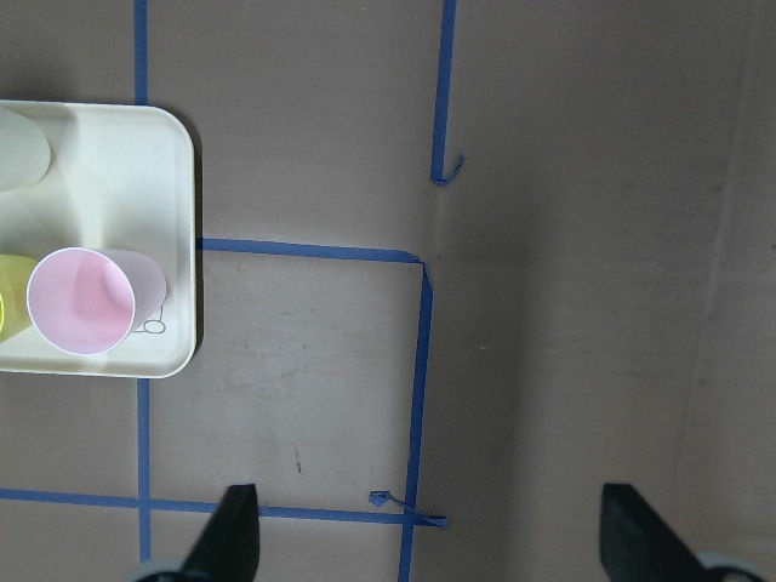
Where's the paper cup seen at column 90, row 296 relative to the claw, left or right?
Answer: It's left for the paper cup seen at column 90, row 296.
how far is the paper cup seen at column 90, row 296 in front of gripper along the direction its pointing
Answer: 296 mm from the fingertips.
